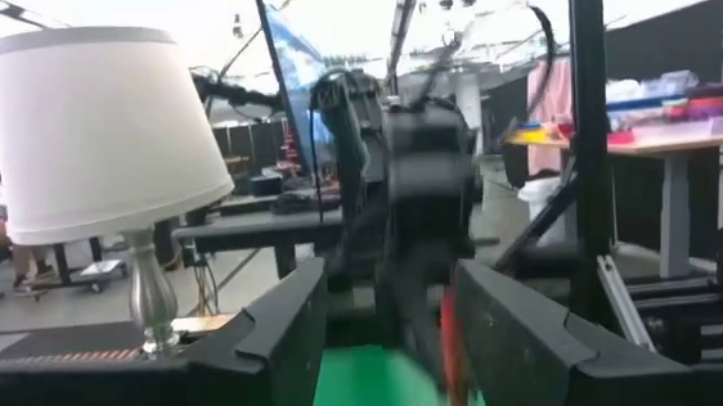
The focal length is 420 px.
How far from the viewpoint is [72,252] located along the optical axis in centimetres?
420.7

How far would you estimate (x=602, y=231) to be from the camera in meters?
0.619

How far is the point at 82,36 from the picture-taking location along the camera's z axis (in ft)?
1.301

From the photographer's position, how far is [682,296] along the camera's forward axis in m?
0.661

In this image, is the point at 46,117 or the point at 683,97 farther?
the point at 683,97

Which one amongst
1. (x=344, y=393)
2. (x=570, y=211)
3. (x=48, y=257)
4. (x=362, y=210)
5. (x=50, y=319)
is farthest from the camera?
(x=48, y=257)

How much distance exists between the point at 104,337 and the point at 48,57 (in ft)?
9.748

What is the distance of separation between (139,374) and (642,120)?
2541 millimetres

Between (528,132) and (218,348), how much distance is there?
3.366 meters

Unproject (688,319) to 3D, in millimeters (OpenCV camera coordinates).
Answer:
(496, 176, 631)

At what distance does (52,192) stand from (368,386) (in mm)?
430

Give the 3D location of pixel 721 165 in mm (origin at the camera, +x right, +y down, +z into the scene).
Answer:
(2009, -212, 2336)

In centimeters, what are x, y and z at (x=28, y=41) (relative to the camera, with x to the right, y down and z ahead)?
(-31.5, -15.3, 38.6)

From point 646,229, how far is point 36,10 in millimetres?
4983

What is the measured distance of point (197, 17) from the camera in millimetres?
3622

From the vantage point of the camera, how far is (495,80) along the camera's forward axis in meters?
4.499

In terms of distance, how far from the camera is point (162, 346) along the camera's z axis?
55.4cm

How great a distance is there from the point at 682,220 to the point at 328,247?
195.7cm

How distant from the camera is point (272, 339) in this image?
64 mm

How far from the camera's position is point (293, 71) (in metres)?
1.017

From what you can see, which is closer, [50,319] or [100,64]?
[100,64]

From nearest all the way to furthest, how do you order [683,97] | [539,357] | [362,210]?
[539,357] < [362,210] < [683,97]

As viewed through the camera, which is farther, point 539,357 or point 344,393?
point 344,393
